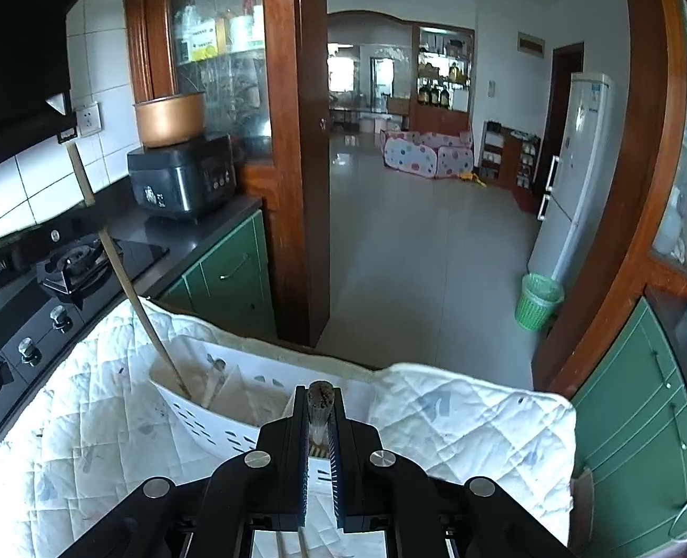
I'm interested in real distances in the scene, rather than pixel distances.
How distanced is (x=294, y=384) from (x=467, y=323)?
159.0 cm

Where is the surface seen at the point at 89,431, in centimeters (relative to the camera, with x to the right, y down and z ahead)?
(-34.6, 20.1, 30.7)

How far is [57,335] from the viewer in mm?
474

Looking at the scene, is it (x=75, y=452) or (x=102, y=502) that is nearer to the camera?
(x=102, y=502)

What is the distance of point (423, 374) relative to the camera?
0.402 metres

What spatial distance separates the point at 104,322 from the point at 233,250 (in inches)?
18.31

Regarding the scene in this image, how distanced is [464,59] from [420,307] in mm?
3803

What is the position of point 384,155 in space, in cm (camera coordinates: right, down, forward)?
(51.4, -148.7, 370.1)

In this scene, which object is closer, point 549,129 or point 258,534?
point 258,534

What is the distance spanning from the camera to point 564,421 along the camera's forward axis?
0.336 m

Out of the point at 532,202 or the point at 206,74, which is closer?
the point at 206,74

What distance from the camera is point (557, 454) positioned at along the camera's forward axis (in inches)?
11.75

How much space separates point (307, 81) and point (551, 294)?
1579mm

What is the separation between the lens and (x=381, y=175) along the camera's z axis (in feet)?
11.634

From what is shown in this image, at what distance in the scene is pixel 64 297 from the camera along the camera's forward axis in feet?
1.879

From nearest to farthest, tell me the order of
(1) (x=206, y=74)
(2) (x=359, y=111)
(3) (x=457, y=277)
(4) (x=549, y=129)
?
(1) (x=206, y=74), (3) (x=457, y=277), (4) (x=549, y=129), (2) (x=359, y=111)

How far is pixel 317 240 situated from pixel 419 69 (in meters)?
4.019

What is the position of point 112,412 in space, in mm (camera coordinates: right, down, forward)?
(-319, 179, 338)

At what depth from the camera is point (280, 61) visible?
2.510ft

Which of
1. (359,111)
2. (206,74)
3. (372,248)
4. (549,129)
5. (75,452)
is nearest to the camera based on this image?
(75,452)

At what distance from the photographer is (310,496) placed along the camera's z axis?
0.938 ft

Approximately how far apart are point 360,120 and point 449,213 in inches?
99.91

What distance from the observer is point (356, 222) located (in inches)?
100.31
